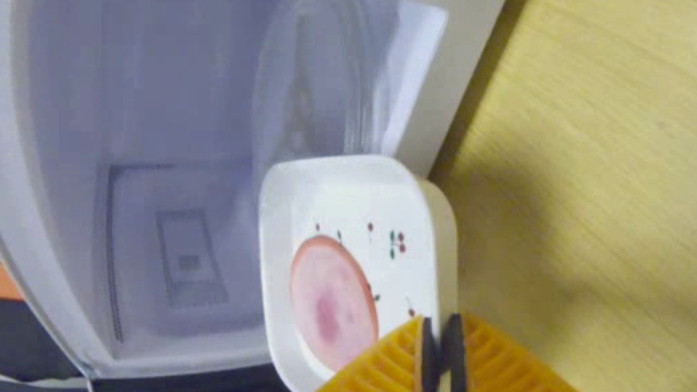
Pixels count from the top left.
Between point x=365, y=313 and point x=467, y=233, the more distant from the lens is point x=467, y=233.
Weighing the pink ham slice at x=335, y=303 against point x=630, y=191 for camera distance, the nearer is point x=630, y=191.
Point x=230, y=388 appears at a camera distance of 0.306 m.
